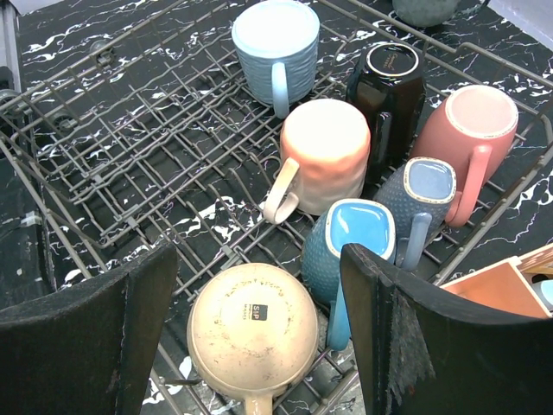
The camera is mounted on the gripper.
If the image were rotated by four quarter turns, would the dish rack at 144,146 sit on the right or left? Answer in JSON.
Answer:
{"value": "left"}
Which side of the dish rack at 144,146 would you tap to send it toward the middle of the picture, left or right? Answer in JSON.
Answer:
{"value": "left"}
